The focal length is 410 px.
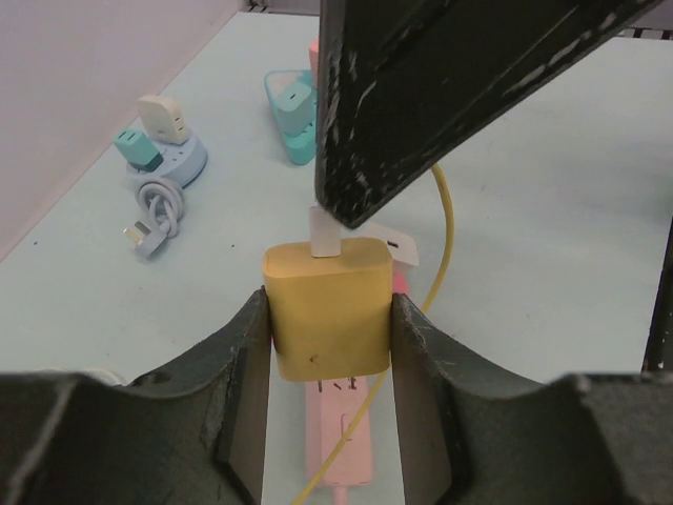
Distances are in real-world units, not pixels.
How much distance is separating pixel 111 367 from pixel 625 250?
49.9cm

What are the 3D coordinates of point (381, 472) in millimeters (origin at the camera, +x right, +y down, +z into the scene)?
(31, 165, 311)

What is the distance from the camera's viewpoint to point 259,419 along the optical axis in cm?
11.3

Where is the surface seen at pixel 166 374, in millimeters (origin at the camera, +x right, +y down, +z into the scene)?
(-35, 23, 81)

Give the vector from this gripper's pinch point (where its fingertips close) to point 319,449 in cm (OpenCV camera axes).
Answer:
(-1.3, 12.0, 14.1)

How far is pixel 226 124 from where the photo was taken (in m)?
0.579

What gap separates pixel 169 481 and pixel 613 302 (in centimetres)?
37.4

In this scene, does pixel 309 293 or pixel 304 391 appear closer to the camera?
pixel 309 293

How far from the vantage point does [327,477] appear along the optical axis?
280 mm

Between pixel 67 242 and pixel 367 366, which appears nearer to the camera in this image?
pixel 367 366

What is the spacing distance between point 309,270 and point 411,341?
0.140 feet

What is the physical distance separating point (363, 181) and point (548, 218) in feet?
1.154

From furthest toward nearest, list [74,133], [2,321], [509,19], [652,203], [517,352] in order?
[74,133] → [2,321] → [652,203] → [517,352] → [509,19]

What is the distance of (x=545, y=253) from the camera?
37.3 centimetres

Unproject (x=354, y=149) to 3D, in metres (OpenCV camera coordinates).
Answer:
(0.003, -0.024, 0.093)

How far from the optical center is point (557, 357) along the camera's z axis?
1.066ft

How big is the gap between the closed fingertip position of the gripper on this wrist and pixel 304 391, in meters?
0.232

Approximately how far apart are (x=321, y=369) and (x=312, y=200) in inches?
13.50

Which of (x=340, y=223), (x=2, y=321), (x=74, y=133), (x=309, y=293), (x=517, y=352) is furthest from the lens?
(x=74, y=133)

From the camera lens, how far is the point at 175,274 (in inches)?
18.06

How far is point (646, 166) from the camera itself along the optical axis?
1.301 ft

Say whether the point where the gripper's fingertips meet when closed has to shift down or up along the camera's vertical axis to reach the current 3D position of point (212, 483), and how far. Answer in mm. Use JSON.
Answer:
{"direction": "down", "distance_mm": 24}

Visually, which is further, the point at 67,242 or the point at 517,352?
the point at 67,242

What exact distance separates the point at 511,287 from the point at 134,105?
0.613 metres

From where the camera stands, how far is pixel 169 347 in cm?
41.0

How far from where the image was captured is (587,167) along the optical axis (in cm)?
41.0

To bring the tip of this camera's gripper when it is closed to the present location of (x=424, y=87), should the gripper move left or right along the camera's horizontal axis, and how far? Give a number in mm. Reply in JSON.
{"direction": "right", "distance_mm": 19}
